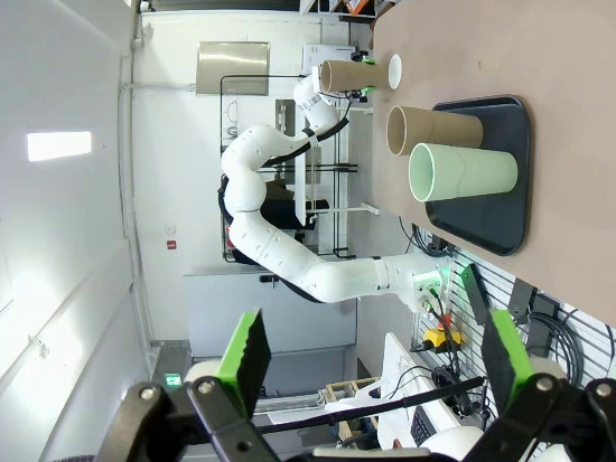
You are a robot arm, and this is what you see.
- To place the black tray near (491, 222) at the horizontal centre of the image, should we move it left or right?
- left
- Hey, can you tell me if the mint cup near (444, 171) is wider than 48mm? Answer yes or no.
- yes
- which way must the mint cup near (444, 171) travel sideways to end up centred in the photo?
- left
